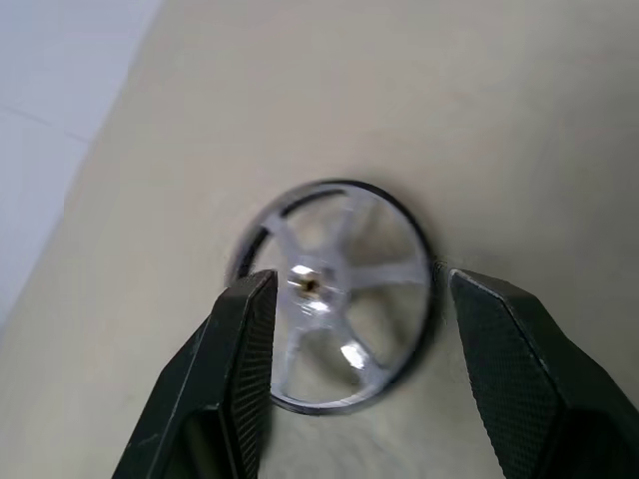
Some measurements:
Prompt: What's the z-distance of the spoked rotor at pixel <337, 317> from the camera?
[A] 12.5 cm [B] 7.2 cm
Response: A

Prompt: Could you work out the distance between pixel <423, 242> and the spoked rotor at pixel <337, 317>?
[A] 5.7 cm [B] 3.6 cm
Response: B

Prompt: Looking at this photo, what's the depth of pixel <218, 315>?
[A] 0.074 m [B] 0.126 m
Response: A

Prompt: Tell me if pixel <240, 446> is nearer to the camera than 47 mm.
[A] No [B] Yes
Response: A

